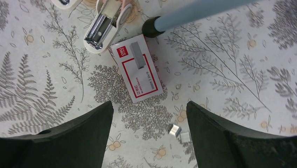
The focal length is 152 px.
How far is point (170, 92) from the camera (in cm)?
18.7
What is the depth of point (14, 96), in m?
0.184
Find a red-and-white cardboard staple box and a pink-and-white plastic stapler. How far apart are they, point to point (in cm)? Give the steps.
Red-and-white cardboard staple box: pixel (138, 71), depth ≈ 16.6 cm
Pink-and-white plastic stapler: pixel (105, 27), depth ≈ 15.4 cm
Difference in the image plane ≈ 5.5 cm
Depth difference = 16.6 - 15.4 = 1.2 cm
Total distance = √(difference in the image plane² + depth difference²) = √(5.5² + 1.2²) = 5.6 cm
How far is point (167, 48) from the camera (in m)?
0.177
